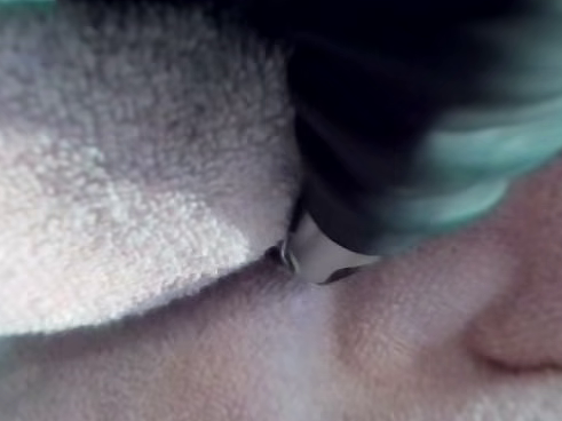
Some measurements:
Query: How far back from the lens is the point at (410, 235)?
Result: ~76 mm.
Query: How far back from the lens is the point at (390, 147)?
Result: ~62 mm.
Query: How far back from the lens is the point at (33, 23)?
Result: ~61 mm.
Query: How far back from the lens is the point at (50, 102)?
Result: ~69 mm.
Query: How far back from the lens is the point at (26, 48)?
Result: ~63 mm.
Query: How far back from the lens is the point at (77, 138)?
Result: ~73 mm.
